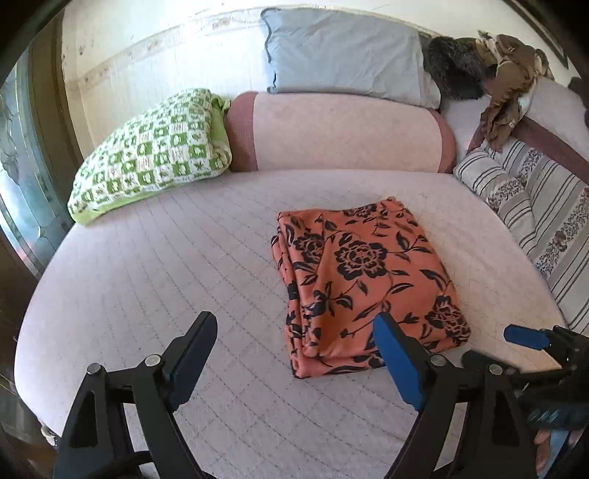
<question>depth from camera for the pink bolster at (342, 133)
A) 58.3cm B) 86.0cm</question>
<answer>A</answer>
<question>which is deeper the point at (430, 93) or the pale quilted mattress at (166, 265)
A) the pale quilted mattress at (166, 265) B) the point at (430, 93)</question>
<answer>B</answer>
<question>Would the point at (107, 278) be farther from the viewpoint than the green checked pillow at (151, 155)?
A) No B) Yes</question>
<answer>A</answer>
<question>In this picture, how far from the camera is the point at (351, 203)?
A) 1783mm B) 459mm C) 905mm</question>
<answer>B</answer>
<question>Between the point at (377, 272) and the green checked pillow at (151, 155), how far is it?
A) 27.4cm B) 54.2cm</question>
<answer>B</answer>
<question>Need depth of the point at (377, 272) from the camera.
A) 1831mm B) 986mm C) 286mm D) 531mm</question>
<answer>C</answer>
